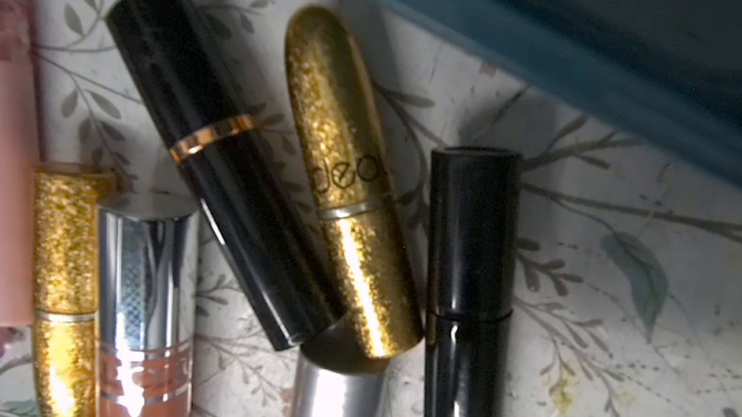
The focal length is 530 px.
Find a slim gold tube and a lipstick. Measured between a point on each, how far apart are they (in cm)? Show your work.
Slim gold tube: pixel (337, 119), depth ≈ 11.2 cm
Lipstick: pixel (473, 175), depth ≈ 11.1 cm
Difference in the image plane ≈ 3.1 cm
Depth difference = 11.2 − 11.1 = 0.1 cm
Distance = √(difference in the image plane² + depth difference²) = √(3.1² + 0.1²) = 3.1 cm
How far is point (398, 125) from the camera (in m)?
0.128
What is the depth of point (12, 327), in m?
0.158
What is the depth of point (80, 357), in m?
0.138
